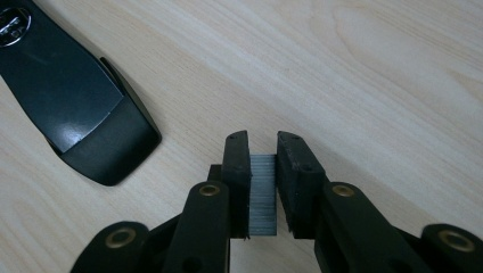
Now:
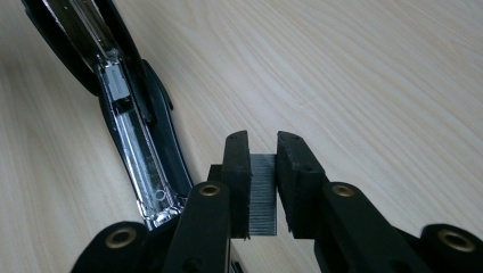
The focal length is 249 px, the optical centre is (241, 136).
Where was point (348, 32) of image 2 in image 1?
out of view
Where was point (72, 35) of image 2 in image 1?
out of view
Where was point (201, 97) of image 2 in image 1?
out of view
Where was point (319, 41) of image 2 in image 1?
out of view
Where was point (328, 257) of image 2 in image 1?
on the gripper
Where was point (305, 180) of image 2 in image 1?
on the gripper
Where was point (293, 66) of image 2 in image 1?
out of view
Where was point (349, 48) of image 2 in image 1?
out of view
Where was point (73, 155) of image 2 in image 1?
out of view
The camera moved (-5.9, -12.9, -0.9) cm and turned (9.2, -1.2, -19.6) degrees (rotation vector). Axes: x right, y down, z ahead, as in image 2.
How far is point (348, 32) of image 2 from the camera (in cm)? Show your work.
Same point in image 1: out of view, so can't triangulate
Depth by eye ≈ 24.0 cm
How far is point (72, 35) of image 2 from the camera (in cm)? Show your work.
Same point in image 1: out of view, so can't triangulate
Depth by eye ≈ 15.6 cm
